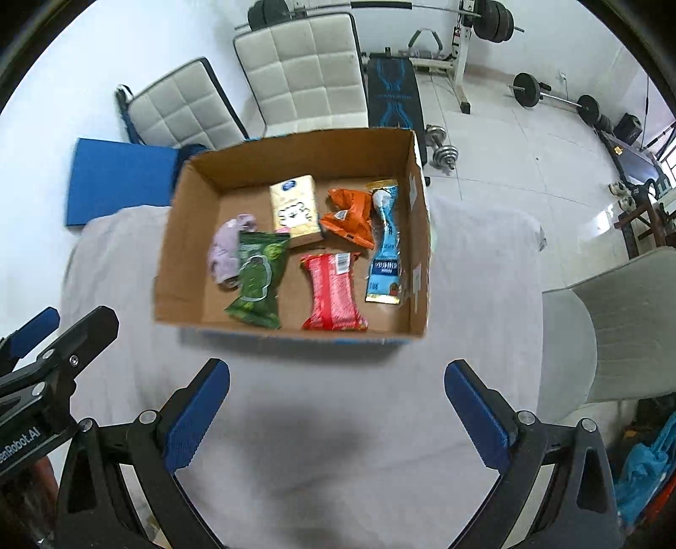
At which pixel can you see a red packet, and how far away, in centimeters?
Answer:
<332, 292>, 32.5 cm
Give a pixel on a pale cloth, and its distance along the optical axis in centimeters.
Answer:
<478, 296>, 32.8 cm
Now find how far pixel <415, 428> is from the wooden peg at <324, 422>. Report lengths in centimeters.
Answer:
I can't find the wooden peg in this picture.
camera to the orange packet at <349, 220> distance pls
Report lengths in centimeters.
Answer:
32.0 cm.
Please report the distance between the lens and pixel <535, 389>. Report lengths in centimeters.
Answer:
28.4 cm.
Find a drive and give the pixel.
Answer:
I can't see the drive here.
